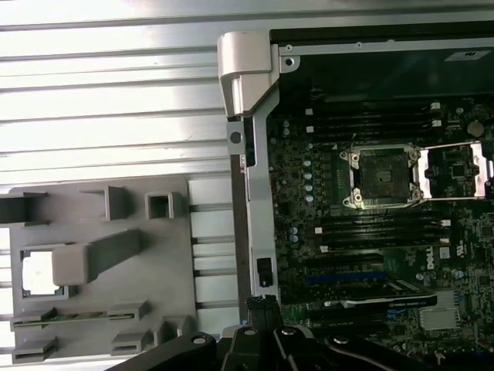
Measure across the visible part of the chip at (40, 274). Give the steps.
Actual span ≈ 5.1 cm
Edges: (39, 251), (41, 295)
Apparent span = √((41 − 39)² + (295 − 251)²) = 44 px
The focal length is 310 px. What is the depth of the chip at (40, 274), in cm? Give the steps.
Depth = focal length × actual span ÷ apparent span = 310 × 5.1 ÷ 44 = 35.9 cm
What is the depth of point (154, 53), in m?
0.384
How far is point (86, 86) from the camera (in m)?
0.382
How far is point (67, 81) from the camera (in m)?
0.381
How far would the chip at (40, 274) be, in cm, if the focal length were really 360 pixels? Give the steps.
Depth = focal length × actual span ÷ apparent span = 360 × 5.1 ÷ 44 = 41.7 cm
